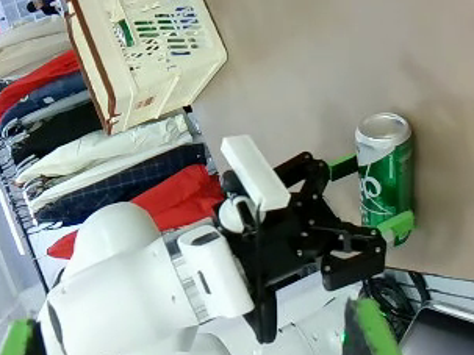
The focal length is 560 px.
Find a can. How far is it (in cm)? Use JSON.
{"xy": [384, 138], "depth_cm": 48.6}
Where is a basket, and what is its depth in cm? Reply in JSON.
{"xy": [143, 35], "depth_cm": 88.0}
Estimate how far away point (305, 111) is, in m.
0.712
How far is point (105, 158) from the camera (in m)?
2.212
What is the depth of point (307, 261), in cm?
48.5
